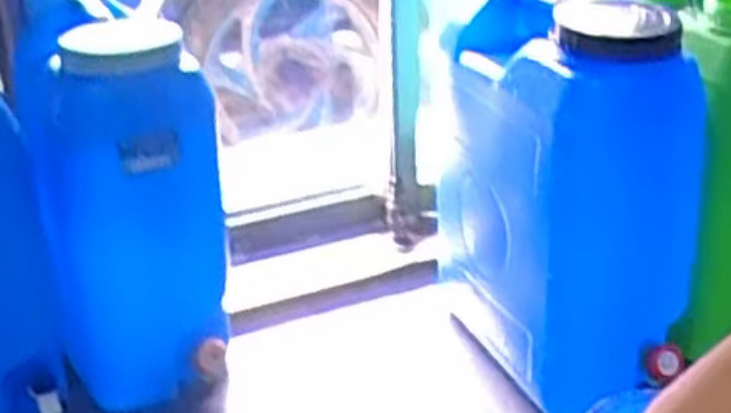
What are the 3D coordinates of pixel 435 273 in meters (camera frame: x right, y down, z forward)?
(0.092, 0.088, 1.404)

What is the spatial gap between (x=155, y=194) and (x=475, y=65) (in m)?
0.36

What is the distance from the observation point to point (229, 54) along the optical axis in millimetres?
2536

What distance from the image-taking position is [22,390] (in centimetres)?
111.7

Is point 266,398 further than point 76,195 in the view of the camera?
Yes

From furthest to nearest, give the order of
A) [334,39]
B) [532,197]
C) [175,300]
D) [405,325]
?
[334,39] → [405,325] → [175,300] → [532,197]

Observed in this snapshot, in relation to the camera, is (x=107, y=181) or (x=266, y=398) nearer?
(x=107, y=181)

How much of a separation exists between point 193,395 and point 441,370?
1.019 feet

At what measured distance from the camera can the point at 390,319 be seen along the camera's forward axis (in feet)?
4.59

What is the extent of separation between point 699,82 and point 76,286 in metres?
0.67

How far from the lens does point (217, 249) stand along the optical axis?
3.738ft

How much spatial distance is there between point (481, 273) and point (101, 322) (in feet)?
1.36

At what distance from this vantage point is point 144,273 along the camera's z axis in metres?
1.12

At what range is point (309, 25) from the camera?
252.2 centimetres

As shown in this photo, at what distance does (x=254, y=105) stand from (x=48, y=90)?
155.5 centimetres

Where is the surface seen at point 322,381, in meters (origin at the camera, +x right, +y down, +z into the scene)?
(-0.059, 0.239, 1.462)

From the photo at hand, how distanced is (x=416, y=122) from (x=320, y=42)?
3.908 ft

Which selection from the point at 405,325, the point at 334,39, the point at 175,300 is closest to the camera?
the point at 175,300

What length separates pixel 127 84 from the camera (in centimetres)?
106.6

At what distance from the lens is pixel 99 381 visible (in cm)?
114.7

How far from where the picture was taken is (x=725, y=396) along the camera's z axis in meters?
0.59

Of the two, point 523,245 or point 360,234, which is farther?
point 360,234

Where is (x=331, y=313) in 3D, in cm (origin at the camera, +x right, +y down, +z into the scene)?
(-4.5, 14.2, 141.6)
